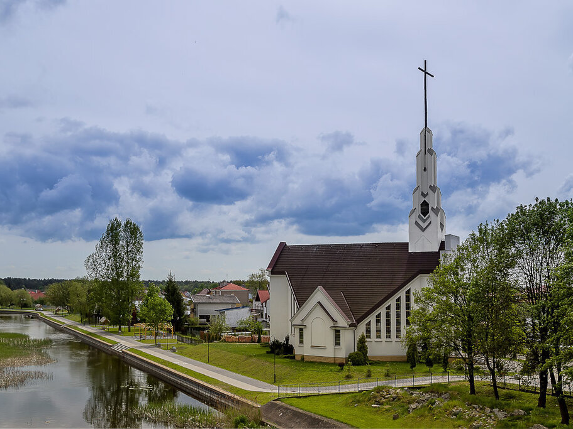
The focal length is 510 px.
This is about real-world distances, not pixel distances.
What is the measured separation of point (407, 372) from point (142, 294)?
51.8 meters

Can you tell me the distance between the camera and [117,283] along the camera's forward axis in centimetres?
7236

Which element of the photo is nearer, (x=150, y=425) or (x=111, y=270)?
(x=150, y=425)

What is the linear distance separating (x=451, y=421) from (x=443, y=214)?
930 inches

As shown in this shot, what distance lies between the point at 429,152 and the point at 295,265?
1503 centimetres

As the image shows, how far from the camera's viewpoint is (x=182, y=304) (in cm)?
6855

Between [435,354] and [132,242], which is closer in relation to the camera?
[435,354]

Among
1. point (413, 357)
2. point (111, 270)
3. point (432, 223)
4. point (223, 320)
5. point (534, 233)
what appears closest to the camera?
point (534, 233)

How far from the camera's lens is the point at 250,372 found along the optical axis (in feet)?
119

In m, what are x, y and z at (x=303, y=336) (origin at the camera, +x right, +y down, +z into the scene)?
(1.29, 9.26, 38.97)

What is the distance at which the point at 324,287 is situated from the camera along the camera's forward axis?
42407 mm

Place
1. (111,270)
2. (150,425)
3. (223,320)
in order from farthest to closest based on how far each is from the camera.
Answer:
(111,270)
(223,320)
(150,425)

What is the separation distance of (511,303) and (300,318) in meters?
19.1

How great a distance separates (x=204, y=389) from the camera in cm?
3268

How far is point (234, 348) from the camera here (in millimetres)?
45714

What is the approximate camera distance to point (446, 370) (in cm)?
2607

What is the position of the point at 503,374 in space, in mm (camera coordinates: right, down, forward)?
(9656, 7114, 22865)

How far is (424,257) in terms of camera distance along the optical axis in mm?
40819

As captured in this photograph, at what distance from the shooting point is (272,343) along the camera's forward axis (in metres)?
42.5

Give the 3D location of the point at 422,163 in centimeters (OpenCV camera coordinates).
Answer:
(1133, -424, 4285)

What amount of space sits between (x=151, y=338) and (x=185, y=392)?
30608mm

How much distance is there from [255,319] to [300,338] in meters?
29.4

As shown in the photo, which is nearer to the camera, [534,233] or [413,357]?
[534,233]
